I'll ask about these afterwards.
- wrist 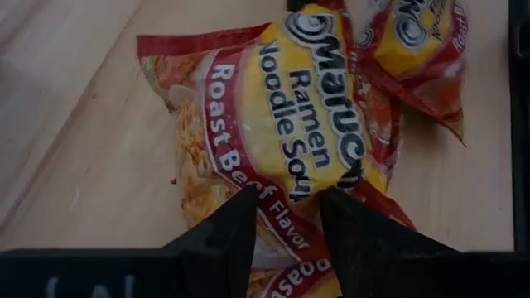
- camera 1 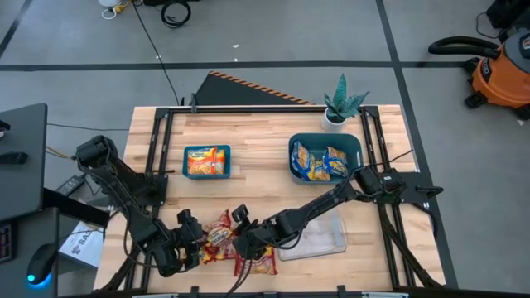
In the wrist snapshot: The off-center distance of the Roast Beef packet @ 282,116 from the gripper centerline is 0.5 centimetres to the left.
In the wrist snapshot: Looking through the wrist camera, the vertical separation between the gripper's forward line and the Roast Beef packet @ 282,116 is 3.5 centimetres up.
